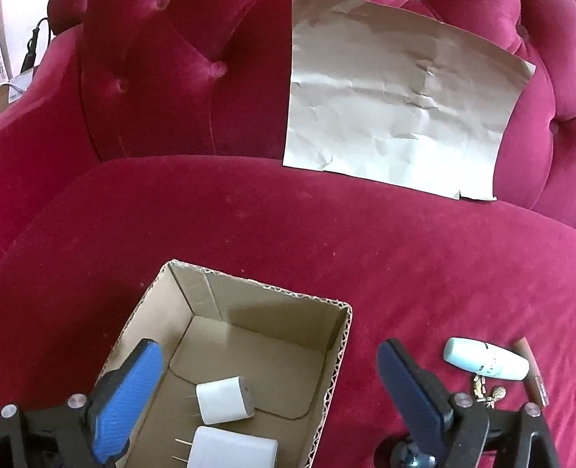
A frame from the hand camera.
Estimate depth: the small trinket near x=480, y=388.
Options: 57 mm | 34 mm | 95 mm | 161 mm
-> 161 mm
please estimate depth for the cardboard box near x=203, y=292
Options: 935 mm | 184 mm | 544 mm | 316 mm
-> 184 mm
How far is pixel x=243, y=445 from where the picture was taken?
Options: 236 mm | 125 mm
-> 125 mm
Can you tell how far pixel x=131, y=345 is from the camera?
Options: 136 mm | 284 mm
-> 136 mm
For pixel x=101, y=247 and pixel x=476, y=351, which is farther from the camera?
Options: pixel x=476, y=351 | pixel x=101, y=247
-> pixel x=101, y=247
Which is closer to the camera if you compare pixel x=99, y=231 and pixel x=79, y=369?
Options: pixel x=99, y=231 | pixel x=79, y=369
-> pixel x=79, y=369
What is the distance between the camera and pixel x=323, y=212?
Options: 305 mm | 162 mm | 574 mm | 86 mm
-> 305 mm
